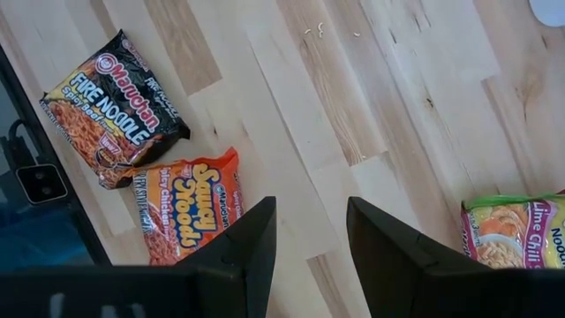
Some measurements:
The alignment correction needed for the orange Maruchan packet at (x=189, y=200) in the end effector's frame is 11 centimeters left and 9 centimeters down.
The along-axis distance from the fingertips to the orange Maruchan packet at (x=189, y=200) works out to 17 centimeters.
